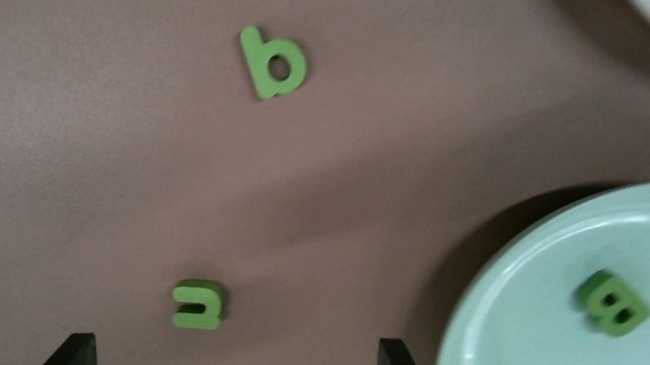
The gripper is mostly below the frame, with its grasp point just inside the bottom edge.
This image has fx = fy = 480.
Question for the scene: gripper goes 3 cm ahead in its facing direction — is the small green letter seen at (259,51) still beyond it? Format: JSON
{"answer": true}
